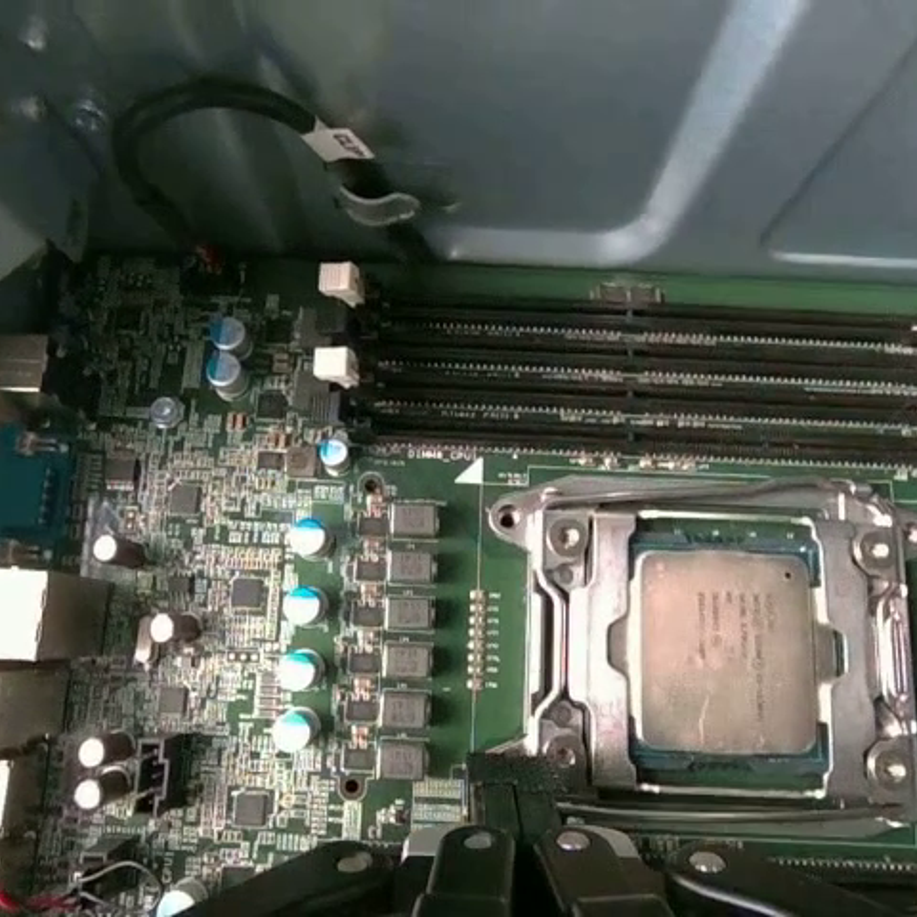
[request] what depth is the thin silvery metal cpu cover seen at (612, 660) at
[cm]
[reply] In this image, the depth of the thin silvery metal cpu cover seen at (612, 660) is roughly 16.2 centimetres.
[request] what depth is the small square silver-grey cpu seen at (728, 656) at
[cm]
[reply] In this image, the depth of the small square silver-grey cpu seen at (728, 656) is roughly 16.1 centimetres.
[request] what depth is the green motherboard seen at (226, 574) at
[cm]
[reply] In this image, the depth of the green motherboard seen at (226, 574) is roughly 17.2 centimetres.
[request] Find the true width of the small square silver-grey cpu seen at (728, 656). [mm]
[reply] The estimated width of the small square silver-grey cpu seen at (728, 656) is 40 millimetres.
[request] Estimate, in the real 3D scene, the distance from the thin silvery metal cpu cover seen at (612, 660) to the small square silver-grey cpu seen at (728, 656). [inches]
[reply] From the thin silvery metal cpu cover seen at (612, 660) to the small square silver-grey cpu seen at (728, 656) it is 1.0 inches.
